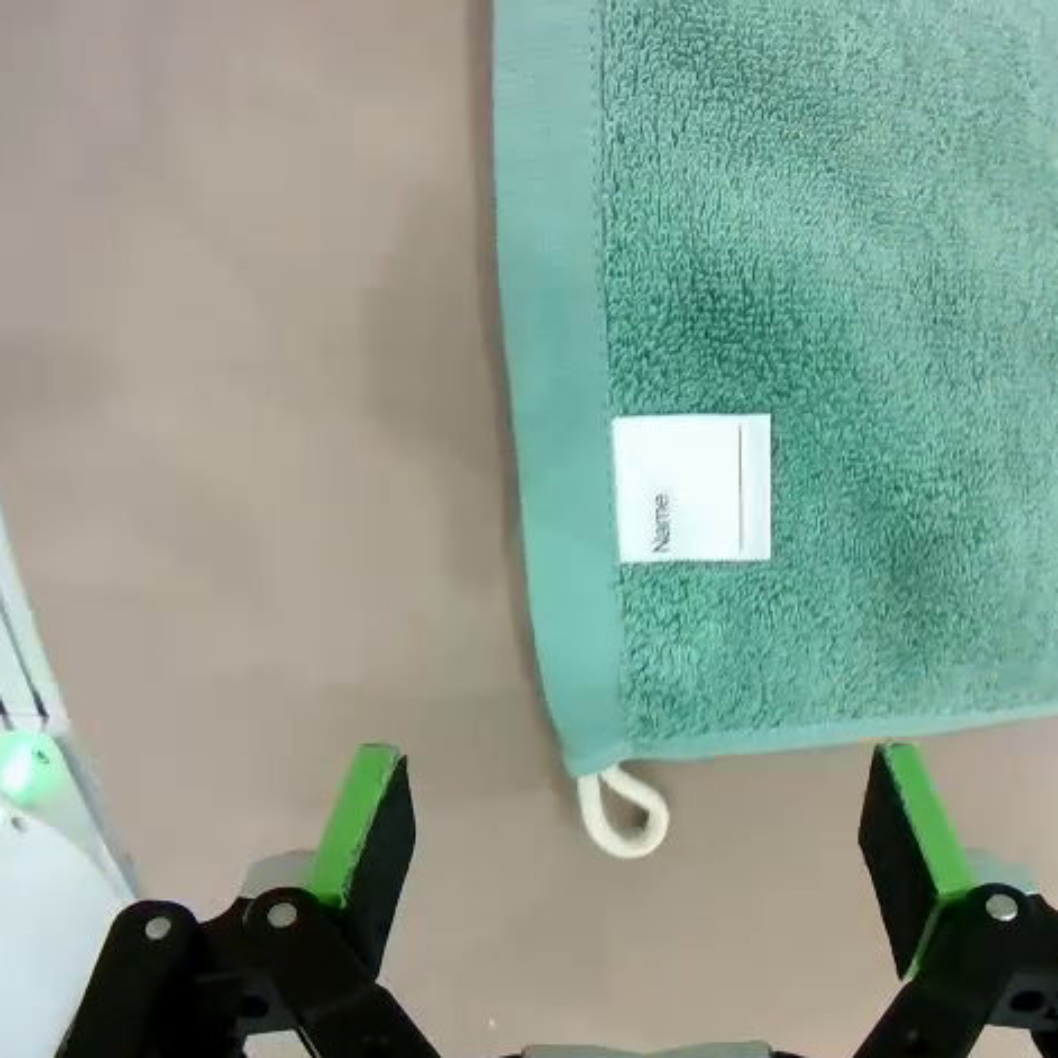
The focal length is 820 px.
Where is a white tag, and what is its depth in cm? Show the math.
Position in the image: (695, 486)
Endpoints: (615, 490), (768, 486)
Apparent size = sqrt((768 - 615)**2 + (490 - 486)**2) = 153 px
True size ~ 3.1 cm
Distance from the camera = focal length * true size / apparent size = 820 * 3.1 / 153 = 16.6 cm
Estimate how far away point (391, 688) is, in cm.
18.2
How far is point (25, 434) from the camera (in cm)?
14.8
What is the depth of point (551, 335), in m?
0.148
